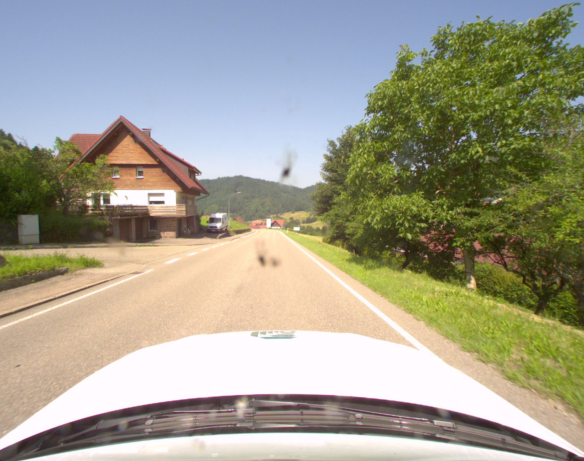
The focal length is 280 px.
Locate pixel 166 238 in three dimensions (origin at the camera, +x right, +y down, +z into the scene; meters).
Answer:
(-12.93, 0.78, 27.48)

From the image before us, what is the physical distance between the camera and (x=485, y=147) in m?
7.47

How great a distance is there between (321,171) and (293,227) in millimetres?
38067

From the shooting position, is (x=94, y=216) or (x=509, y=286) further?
(x=509, y=286)

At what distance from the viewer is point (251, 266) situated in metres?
10.3

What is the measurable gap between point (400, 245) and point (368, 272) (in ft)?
25.5

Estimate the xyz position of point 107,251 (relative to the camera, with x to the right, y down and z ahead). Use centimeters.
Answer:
(-902, 102, 1280)

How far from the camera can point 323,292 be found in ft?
21.2

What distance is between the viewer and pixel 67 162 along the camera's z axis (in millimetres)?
14557

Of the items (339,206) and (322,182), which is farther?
(322,182)

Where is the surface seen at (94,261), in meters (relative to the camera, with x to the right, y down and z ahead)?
(-6.97, 1.08, 9.23)

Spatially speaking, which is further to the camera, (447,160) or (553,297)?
(553,297)

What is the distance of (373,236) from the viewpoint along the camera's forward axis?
39.7ft

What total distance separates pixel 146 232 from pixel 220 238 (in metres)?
8.39

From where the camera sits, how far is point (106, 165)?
17618 millimetres

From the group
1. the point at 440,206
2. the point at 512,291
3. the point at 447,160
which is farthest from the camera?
the point at 512,291

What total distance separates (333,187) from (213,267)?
50.7 feet

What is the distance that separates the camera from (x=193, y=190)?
3306 cm

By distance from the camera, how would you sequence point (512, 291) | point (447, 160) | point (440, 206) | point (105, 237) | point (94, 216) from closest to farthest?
point (440, 206) < point (447, 160) < point (105, 237) < point (94, 216) < point (512, 291)

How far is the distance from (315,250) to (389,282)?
9.31 metres

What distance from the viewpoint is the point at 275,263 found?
11.2 m

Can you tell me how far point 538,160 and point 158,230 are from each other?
2811 cm

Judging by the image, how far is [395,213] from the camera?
8.94m
